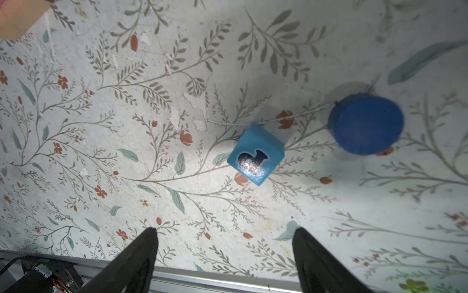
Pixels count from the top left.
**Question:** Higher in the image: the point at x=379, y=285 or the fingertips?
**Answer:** the fingertips

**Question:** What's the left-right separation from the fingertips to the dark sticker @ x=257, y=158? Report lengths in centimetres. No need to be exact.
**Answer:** right by 2cm

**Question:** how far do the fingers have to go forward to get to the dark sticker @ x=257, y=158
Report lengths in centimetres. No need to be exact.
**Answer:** 3cm

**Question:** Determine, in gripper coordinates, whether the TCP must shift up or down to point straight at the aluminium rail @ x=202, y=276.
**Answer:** down

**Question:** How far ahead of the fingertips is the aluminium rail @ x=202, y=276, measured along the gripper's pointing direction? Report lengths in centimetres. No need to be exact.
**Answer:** 5cm

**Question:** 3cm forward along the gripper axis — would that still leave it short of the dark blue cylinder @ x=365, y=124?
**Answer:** nope

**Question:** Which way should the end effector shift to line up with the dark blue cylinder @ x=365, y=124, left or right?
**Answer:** right

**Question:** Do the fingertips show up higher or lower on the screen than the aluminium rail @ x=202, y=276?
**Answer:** higher

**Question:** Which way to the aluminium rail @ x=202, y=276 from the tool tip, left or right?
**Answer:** left

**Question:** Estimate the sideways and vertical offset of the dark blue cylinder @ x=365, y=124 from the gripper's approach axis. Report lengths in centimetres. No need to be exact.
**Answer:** right by 7cm; up by 6cm

